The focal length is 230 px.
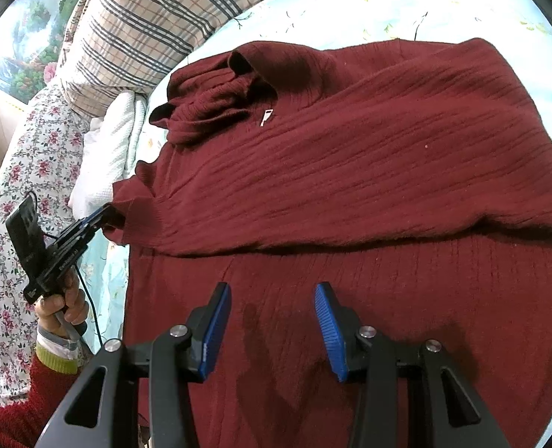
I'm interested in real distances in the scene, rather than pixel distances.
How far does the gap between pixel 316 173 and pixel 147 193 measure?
276 mm

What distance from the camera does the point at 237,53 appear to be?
0.656 ft

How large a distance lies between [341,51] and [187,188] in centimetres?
23.7

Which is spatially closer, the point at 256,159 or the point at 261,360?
the point at 261,360

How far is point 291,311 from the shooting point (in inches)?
5.42

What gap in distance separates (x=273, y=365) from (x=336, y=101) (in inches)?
8.23

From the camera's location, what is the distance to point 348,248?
0.449 feet

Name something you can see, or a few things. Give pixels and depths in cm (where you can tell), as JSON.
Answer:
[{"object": "plaid pillow", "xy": [137, 31]}, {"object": "small-flowered cloth", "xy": [21, 170]}, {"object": "dark red knit sweater", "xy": [349, 170], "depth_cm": 14.8}, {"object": "white quilted pillow", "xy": [114, 143], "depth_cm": 44.6}]

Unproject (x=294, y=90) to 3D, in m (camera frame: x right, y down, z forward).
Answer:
(0.019, -0.138, 0.211)

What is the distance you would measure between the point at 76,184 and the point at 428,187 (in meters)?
0.838

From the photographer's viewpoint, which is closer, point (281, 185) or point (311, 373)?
point (311, 373)

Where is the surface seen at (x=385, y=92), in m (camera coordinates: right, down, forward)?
(0.087, -0.105, 0.146)

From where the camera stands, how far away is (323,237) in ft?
0.473

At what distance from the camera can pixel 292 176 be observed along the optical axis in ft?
0.575

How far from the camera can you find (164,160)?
0.325 metres

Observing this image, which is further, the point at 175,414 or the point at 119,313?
the point at 119,313

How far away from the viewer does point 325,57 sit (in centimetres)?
18.2

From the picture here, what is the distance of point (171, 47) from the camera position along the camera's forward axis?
1.201 ft
